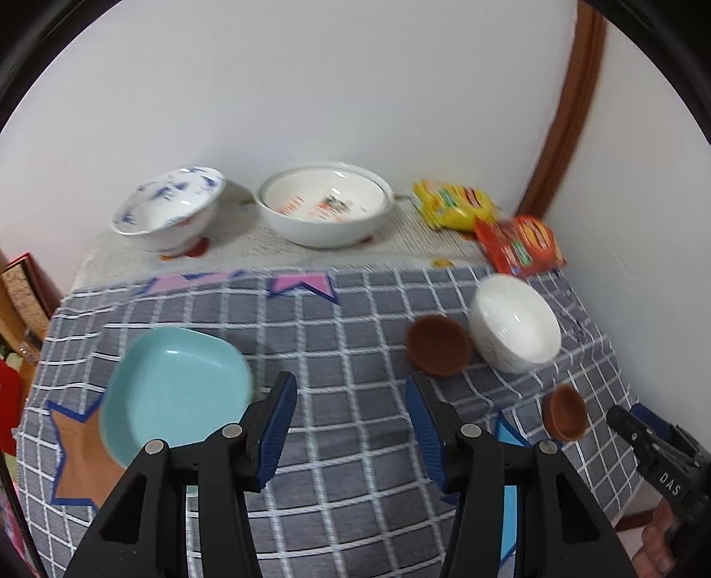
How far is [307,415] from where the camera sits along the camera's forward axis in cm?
22.7

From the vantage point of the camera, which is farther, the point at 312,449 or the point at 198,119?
the point at 198,119

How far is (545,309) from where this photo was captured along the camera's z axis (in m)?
0.280

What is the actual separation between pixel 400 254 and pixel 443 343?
15.8 centimetres

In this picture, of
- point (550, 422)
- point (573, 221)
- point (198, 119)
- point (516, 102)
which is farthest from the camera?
point (573, 221)

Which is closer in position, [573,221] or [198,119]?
[198,119]

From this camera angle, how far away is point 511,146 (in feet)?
1.478

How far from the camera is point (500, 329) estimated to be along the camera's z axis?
0.300 metres

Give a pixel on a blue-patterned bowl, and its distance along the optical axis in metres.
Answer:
(171, 214), 0.361 metres

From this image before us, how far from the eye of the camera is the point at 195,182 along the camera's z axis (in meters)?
0.359

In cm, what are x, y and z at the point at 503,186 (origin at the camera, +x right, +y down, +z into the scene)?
(37.0, -29.6, 53.9)

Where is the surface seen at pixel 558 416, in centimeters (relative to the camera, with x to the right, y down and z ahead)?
(24.6, 12.6, 23.5)

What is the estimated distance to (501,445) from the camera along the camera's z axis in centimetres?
6.6

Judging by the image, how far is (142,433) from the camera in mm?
179

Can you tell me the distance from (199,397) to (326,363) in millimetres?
127

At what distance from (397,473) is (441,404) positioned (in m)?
0.160

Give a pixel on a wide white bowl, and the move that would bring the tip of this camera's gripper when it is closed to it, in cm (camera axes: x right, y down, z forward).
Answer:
[325, 207], offset (-4.1, -20.0, 28.9)

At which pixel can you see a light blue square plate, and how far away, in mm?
[178,391], 210 mm

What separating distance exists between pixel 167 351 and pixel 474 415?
30.7 centimetres

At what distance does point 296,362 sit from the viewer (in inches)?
10.29
